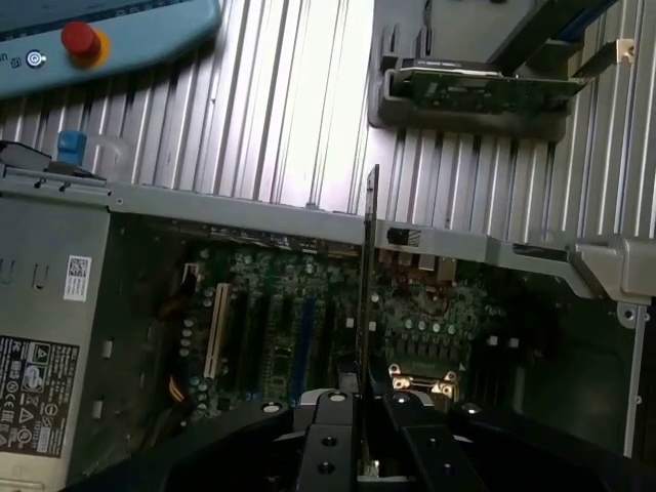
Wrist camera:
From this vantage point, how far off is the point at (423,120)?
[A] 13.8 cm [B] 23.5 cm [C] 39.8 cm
C
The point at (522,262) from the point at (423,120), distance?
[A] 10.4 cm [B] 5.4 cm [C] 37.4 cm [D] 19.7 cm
D
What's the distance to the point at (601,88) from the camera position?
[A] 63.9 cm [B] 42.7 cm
B
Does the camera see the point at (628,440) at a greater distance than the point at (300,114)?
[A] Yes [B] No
B
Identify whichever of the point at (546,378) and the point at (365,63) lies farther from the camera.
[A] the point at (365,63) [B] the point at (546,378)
A
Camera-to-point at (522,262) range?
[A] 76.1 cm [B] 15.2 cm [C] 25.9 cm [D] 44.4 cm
C
